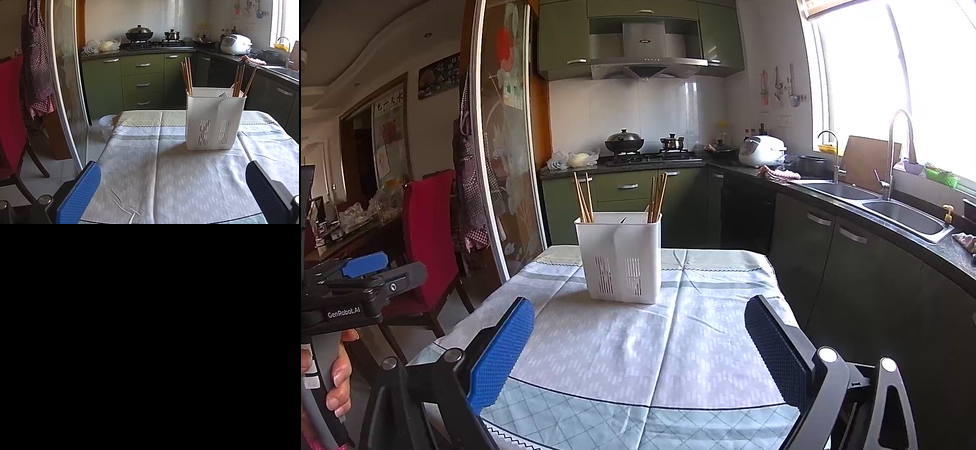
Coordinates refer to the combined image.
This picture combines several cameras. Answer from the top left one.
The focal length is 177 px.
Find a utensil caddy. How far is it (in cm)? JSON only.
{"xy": [213, 121], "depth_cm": 42.3}
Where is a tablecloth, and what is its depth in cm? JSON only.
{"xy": [188, 184], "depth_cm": 36.1}
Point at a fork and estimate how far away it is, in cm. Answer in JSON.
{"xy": [222, 94], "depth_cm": 40.8}
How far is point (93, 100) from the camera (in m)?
1.763
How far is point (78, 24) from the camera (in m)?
1.529
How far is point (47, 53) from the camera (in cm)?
66.7
